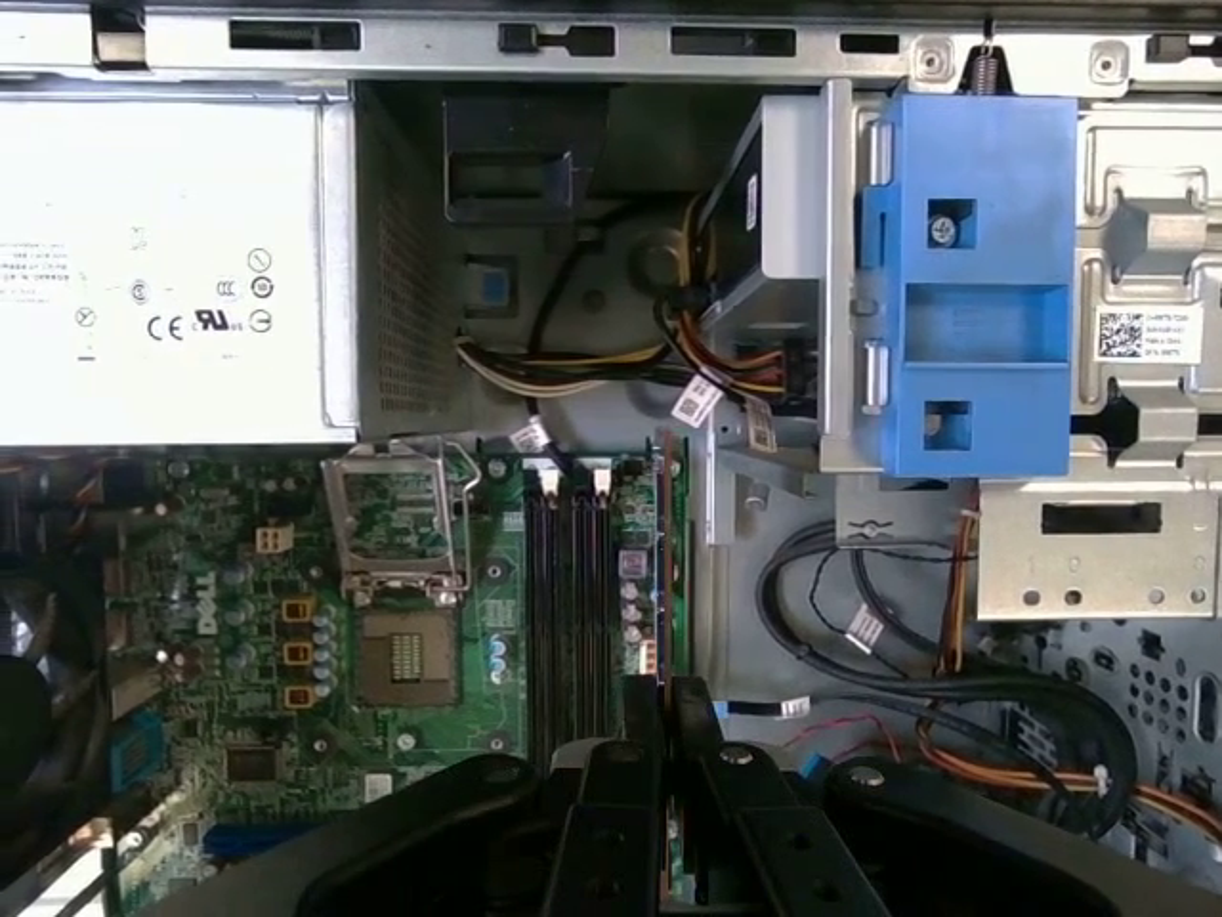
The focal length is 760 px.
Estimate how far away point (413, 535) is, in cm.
31.4
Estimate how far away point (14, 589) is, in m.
0.227
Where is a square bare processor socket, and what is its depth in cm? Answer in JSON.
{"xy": [405, 660], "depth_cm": 31.8}
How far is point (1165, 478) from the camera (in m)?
0.174
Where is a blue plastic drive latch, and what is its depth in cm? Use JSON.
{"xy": [965, 289], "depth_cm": 16.3}
